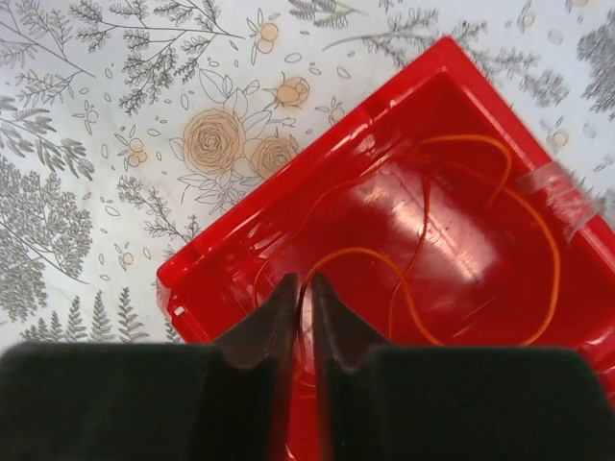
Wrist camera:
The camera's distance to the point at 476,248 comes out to 201 mm.
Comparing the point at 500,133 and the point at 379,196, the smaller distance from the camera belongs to the point at 500,133.
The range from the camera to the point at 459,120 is 139 mm.
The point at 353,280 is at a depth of 213 mm.
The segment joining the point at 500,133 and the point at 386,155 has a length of 81 mm.
